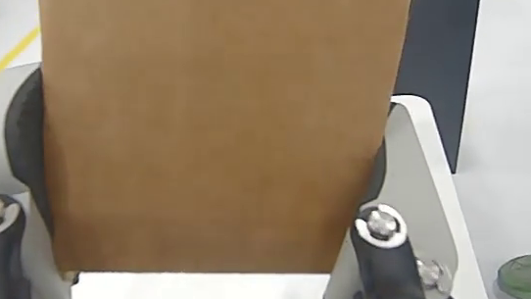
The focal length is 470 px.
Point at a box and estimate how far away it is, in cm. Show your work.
Pixel: (226, 8)
Opposite edges: (43, 62), (399, 57)
Span in pixels = sqrt((399 - 43)^2 + (62 - 57)^2) = 356 px
Actual span ≈ 7.6 cm
Depth = focal length * actual span / span in pixels = 470 * 7.6 / 356 = 10.0 cm
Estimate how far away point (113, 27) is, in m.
0.096
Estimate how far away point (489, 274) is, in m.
1.162
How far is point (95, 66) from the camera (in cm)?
9.8
